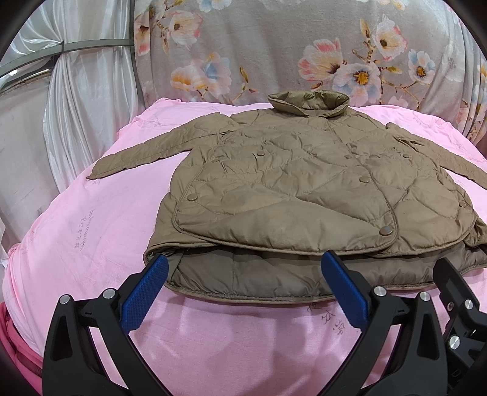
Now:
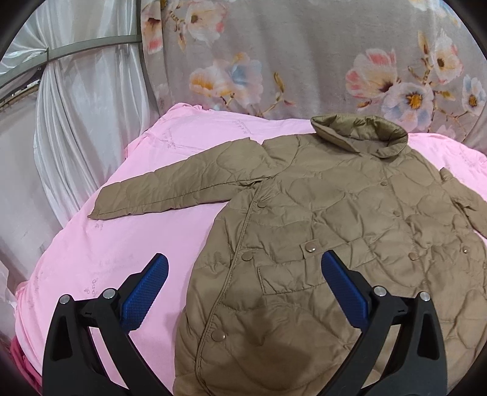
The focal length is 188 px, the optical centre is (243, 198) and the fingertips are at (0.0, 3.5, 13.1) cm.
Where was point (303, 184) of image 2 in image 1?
[259, 131]
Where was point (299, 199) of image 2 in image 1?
[254, 136]
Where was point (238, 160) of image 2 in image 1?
[210, 123]
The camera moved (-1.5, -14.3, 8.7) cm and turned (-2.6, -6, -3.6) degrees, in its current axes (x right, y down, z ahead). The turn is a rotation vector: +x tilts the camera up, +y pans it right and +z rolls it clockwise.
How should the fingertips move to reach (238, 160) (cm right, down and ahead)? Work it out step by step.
Match in image 1: (210, 123)
Lens distortion: too large to triangulate
Estimated depth ≈ 36.6 cm
Right of the camera ≈ -1.1 cm
Down from the camera ≈ -7.5 cm
Offset = (right, down, depth) - fingertips = (-1.1, -7.5, 36.6) - (0.0, 3.5, 13.1) = (-1.1, -11.0, 23.5) cm
Would the fingertips close on that exact spot? no
